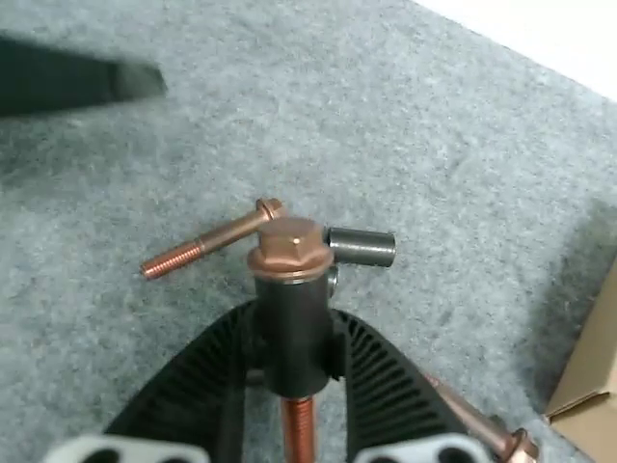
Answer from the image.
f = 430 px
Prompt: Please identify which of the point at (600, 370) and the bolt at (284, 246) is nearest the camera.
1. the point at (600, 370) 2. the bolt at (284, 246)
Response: 2

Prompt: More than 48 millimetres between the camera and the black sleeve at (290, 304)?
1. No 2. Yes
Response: 2

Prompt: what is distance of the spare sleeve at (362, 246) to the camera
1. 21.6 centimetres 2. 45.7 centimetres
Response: 1

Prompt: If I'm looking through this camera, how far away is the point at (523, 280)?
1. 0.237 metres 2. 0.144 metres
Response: 1

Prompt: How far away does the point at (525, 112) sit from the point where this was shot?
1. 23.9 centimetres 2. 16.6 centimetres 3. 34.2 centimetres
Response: 3

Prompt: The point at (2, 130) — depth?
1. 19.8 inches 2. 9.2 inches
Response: 2

